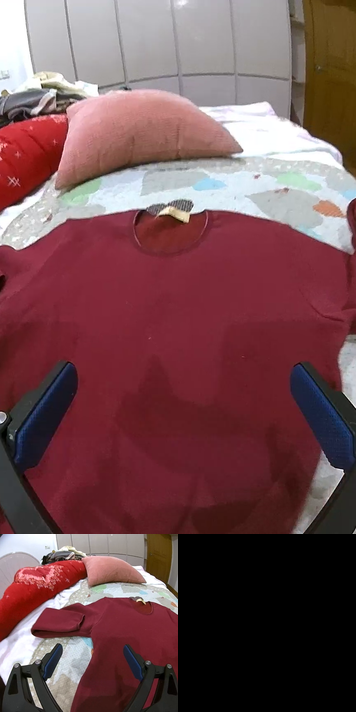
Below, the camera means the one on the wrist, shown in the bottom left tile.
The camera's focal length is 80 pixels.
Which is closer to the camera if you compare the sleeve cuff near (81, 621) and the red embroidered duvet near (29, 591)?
The sleeve cuff is nearer.

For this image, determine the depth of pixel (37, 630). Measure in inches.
9.2 inches from the camera.

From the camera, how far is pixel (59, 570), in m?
0.437 meters from the camera.

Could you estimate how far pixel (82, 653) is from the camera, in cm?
Depth: 19.9 centimeters.

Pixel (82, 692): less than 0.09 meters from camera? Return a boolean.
false

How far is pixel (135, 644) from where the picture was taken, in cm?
Pixel (135, 644) sits about 18.5 centimeters away.

